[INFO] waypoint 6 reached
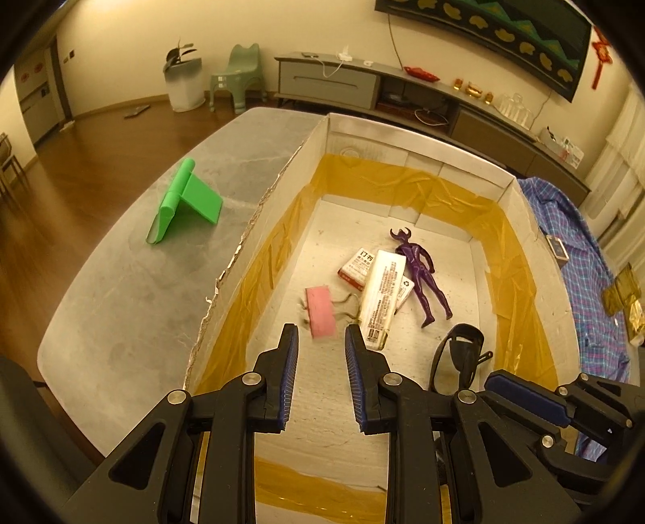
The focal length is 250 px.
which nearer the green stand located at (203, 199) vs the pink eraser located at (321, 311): the pink eraser
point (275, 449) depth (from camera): 15.5 centimetres
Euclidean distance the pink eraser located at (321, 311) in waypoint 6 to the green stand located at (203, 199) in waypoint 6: 19.0 centimetres
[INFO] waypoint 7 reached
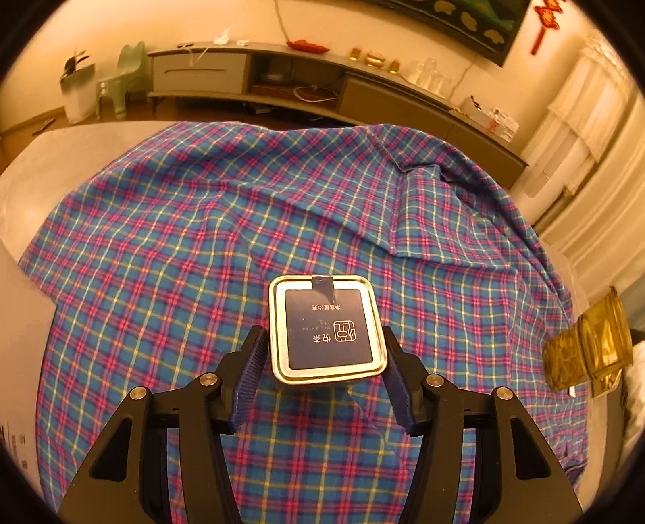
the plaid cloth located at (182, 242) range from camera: 15.8 centimetres
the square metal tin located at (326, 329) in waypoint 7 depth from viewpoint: 9.9 centimetres
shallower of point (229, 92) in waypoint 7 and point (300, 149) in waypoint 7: point (300, 149) in waypoint 7
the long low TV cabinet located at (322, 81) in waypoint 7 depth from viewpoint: 114.2 centimetres
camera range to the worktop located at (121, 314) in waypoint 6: 20.3 centimetres
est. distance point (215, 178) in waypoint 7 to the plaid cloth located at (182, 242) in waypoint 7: 7.0 centimetres
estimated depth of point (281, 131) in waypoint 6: 42.9 centimetres
